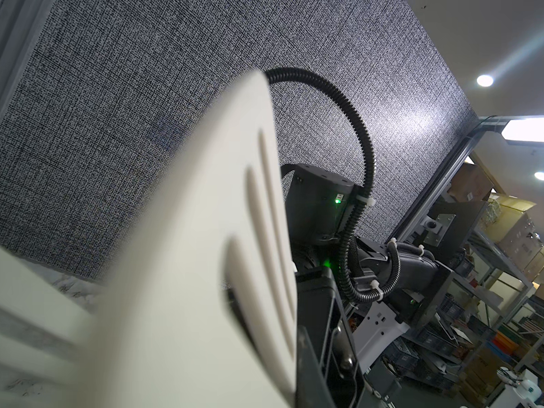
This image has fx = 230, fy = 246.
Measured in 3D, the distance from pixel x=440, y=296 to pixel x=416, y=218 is 17.0 in.
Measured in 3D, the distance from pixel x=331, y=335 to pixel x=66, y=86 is 24.7 in.
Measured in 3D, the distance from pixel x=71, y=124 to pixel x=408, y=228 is 36.8 in.
